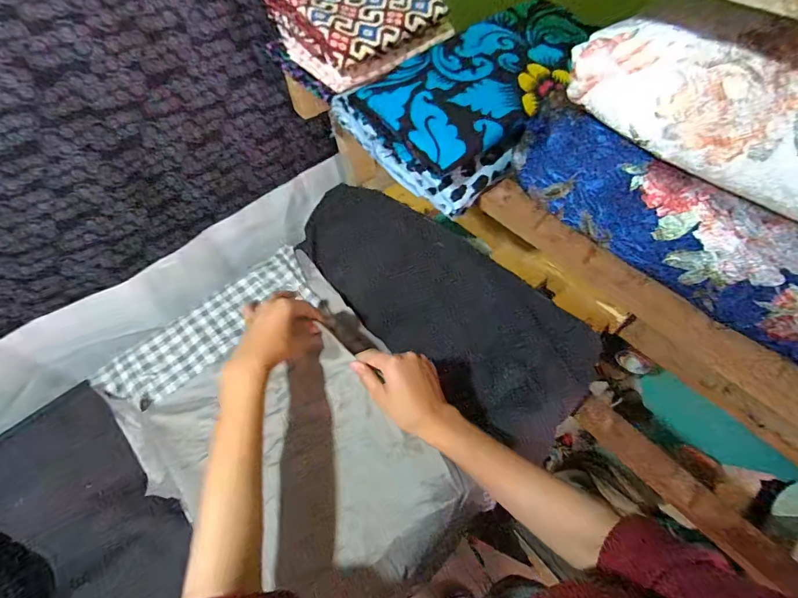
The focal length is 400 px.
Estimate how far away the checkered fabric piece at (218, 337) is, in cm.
59.4
